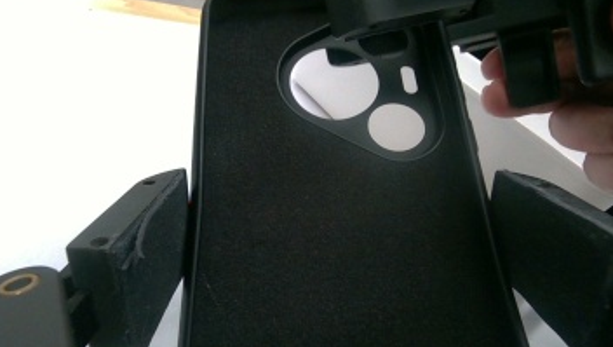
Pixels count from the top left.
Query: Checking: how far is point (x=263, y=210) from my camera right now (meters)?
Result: 0.091 m.
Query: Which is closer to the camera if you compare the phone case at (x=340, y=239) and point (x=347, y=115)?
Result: The phone case at (x=340, y=239).
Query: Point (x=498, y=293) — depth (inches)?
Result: 3.3 in.
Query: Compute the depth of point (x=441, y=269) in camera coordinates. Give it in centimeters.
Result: 8.6 cm.
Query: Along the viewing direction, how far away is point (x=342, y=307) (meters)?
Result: 0.082 m.
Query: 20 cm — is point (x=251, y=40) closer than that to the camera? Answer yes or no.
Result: Yes.
